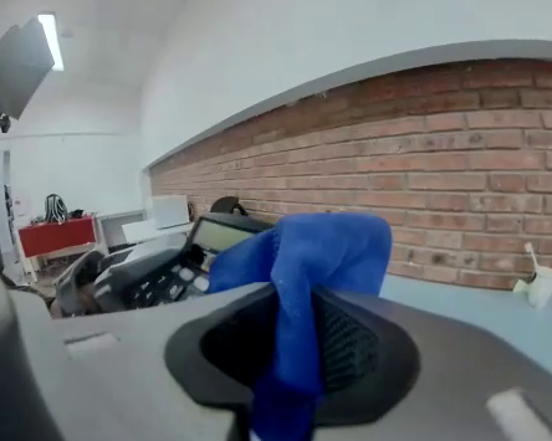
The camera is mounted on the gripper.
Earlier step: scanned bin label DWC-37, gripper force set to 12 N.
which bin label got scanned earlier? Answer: The scanned bin label was DWC-37.
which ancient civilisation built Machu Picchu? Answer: Machu Picchu was built by the Inca.
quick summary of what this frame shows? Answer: A wrist or gripper camera view of a bright blue, cloth-like item close to the lens, with a desk phone behind it, a brick wall to the right and a white-walled room in the background.
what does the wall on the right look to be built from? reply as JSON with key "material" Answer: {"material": "brick"}
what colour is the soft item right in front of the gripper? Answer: It's bright blue.
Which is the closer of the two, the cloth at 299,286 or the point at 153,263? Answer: It looks like the cloth is nearer.
